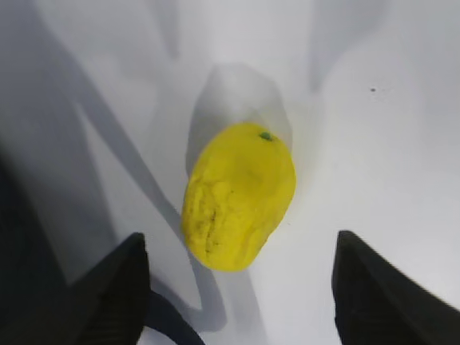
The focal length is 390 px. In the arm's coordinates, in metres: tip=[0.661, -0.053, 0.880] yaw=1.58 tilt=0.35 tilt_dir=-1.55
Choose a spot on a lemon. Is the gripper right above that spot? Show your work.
Lemon: at (239, 194)
Going straight down, the gripper lands at: (275, 192)
Offset right in the picture ~ -0.014 m
Offset up in the picture ~ -0.001 m
Picture right, in the arm's axes = (cos(yaw), sin(yaw)) = (cos(1.58), sin(1.58)) = (-0.009, 1.000)
Picture up, in the arm's axes = (-sin(yaw), cos(yaw)) = (-1.000, -0.009)
Move = offset right * picture right + offset up * picture up = -0.014 * (-0.009, 1.000) + (-0.001) * (-1.000, -0.009) = (0.001, -0.014) m
Goal = tip + move = (0.661, -0.053) + (0.001, -0.014) = (0.662, -0.067) m
Length of the move = sqrt(0.001**2 + (-0.014)**2) = 0.014 m
Lined up (within 0.02 m)? 0.014 < 0.02, so yes
